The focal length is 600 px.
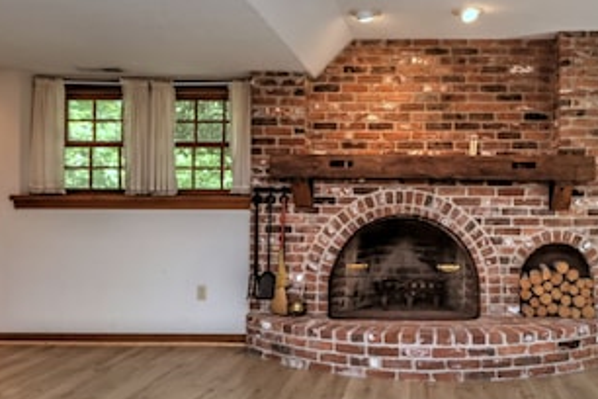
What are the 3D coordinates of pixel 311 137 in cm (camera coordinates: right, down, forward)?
(13, -49, 488)

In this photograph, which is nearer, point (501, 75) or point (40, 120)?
point (501, 75)

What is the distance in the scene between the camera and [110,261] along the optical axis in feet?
17.4

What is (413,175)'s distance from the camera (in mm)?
4274

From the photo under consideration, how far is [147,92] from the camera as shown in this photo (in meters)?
5.21

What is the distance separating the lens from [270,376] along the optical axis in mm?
4127

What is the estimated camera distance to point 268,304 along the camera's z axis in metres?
4.85

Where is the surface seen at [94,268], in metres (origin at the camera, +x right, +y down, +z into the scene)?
(-1.59, 0.56, 5.33)

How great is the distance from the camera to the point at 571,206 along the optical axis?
422 centimetres

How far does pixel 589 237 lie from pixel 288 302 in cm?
232

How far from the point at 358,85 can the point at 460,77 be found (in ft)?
2.64

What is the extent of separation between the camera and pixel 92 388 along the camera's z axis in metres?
4.05

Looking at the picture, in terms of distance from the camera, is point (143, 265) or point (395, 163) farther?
point (143, 265)

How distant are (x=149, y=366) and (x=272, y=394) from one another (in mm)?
1155

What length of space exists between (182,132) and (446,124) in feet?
7.17

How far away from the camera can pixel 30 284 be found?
5414 mm

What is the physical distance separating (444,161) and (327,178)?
91 centimetres

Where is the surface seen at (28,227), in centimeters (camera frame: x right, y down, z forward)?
(-210, 22, 541)

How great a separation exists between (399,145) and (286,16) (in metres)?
1.56

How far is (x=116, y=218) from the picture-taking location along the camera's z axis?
5296mm

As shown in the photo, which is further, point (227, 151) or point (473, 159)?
point (227, 151)
